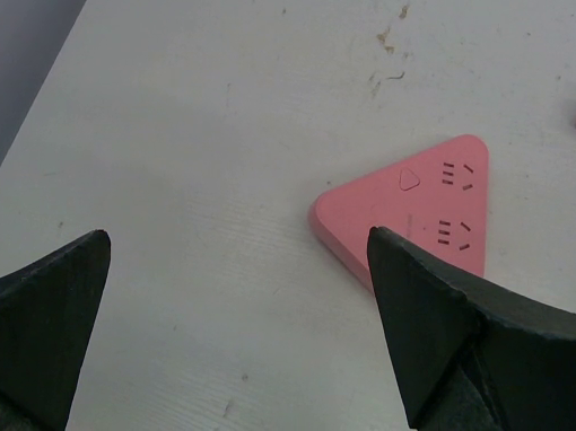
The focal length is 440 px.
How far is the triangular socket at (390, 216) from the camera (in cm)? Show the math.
Physical span ≈ 12.0 cm
Opposite edges: (311, 228), (487, 203)
Span in the image = √((487 − 311)² + (228 − 203)²) = 178 px
Depth = focal length × physical span ÷ span in the image = 440 × 12.0 ÷ 178 = 29.7 cm
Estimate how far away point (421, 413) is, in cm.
10.4
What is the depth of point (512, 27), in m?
0.37
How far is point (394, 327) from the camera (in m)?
0.12
